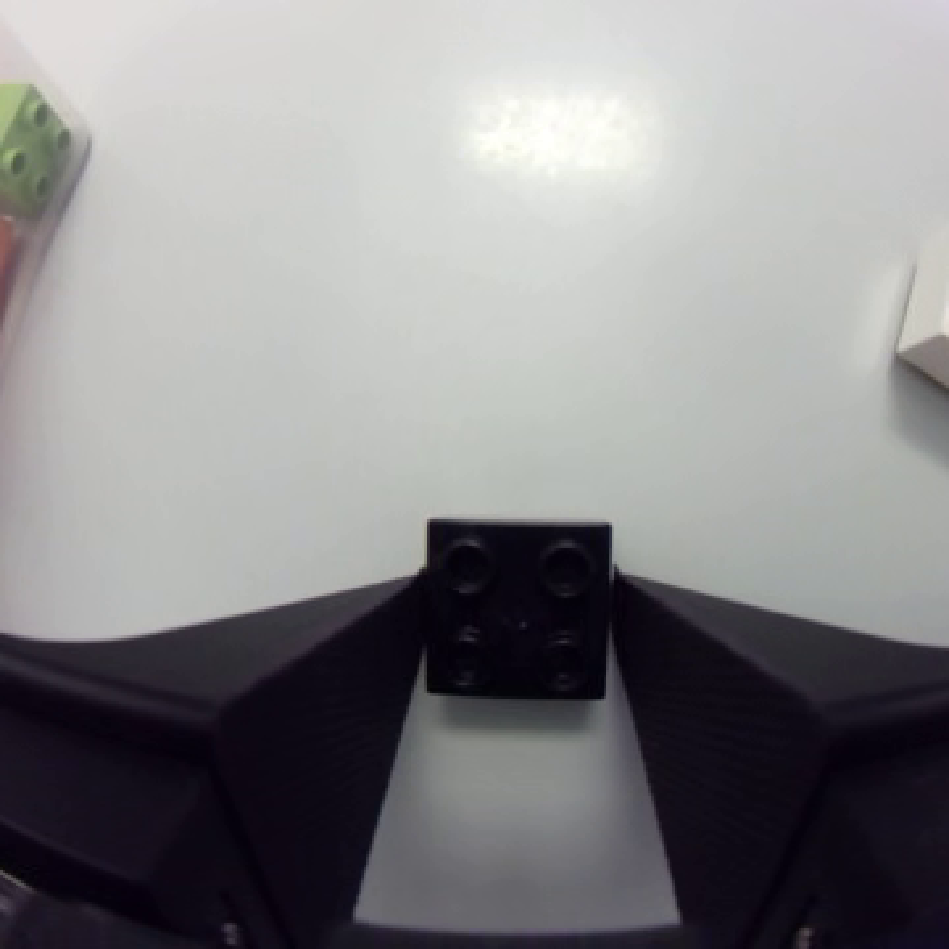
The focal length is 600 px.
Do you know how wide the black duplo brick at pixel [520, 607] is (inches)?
Best guess: 1.2 inches.
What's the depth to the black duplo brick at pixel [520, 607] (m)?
Roughly 0.094 metres.
